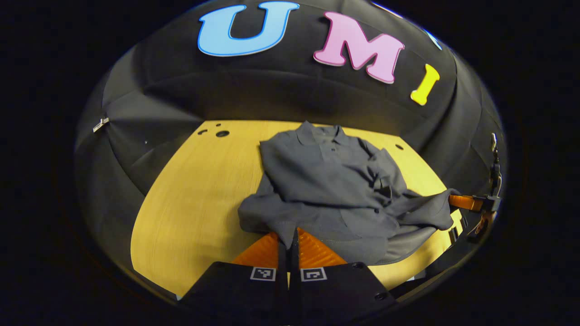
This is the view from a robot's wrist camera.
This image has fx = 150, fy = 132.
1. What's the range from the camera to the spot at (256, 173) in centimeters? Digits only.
36.9
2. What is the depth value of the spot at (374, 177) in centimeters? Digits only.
35.1
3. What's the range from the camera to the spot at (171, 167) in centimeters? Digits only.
33.8
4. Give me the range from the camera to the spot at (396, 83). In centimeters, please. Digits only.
39.2
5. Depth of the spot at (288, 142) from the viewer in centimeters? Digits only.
49.1
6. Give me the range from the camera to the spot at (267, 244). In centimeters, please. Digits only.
10.5
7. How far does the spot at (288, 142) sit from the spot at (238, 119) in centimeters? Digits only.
29.1
